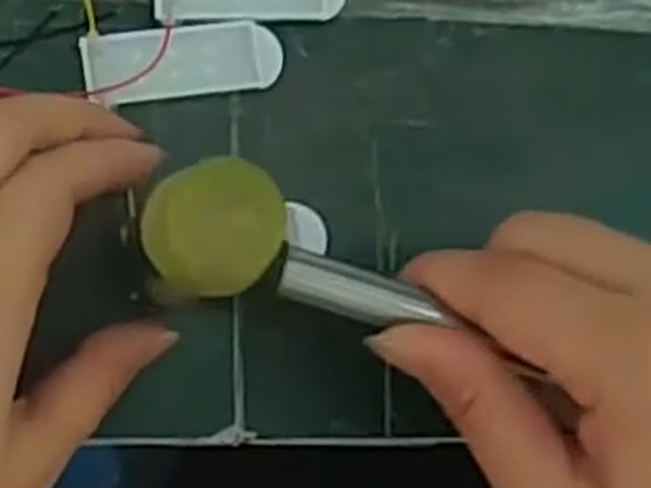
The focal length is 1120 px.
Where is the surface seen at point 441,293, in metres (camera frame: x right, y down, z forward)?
(0.027, 0.012, 0.284)

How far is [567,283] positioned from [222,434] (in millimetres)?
103

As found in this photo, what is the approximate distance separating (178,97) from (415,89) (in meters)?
0.072

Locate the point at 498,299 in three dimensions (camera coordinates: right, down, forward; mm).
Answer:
(39, 13, 274)

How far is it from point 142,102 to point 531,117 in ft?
0.389

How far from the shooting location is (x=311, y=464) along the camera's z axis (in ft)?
1.794

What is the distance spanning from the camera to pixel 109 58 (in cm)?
30.7

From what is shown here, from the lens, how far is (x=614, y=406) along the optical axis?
257 millimetres

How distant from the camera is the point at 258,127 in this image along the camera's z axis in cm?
32.4

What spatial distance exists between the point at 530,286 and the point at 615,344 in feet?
0.080

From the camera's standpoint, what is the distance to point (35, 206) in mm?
262

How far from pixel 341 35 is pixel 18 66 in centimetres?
9.6

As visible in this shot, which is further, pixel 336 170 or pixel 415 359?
pixel 336 170

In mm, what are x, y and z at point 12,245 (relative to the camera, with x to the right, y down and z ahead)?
(-73, 1, 254)

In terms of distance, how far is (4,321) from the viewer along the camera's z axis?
0.248 meters

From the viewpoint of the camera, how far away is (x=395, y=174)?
0.336 metres

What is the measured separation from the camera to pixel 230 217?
0.238 m

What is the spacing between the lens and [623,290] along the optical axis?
26.3cm
